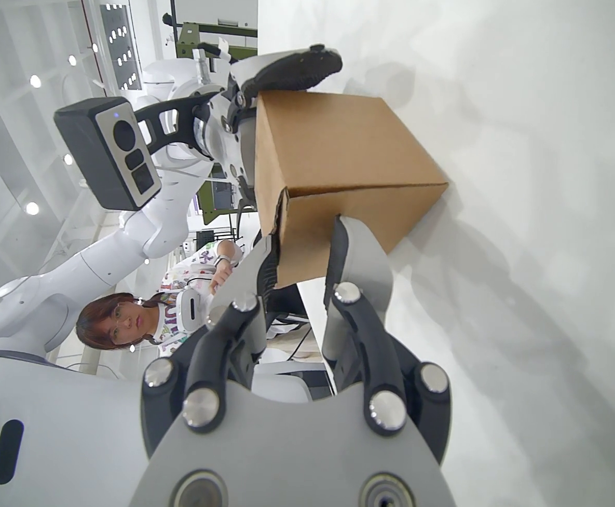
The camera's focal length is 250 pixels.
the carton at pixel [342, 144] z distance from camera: 0.12 m
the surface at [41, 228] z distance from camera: 3.99 m
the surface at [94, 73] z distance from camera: 5.07 m
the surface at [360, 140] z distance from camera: 0.12 m
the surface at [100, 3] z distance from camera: 4.29 m
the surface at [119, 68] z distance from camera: 5.18 m
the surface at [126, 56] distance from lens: 5.08 m
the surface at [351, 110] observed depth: 0.13 m
